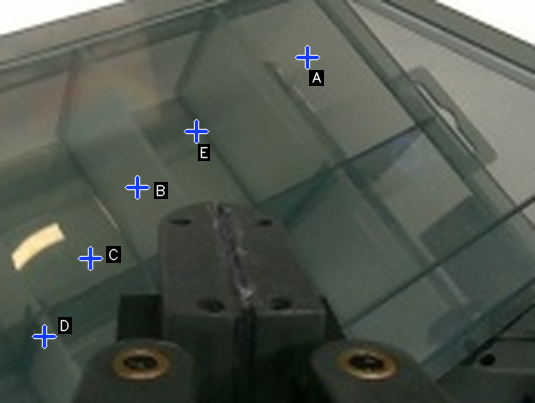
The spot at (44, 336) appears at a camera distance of 14 cm.
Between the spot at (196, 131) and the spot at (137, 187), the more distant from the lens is the spot at (196, 131).
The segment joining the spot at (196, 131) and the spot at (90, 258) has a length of 6 cm.
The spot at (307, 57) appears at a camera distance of 22 cm.
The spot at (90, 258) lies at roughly 20 cm from the camera.
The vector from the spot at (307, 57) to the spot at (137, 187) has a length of 7 cm.
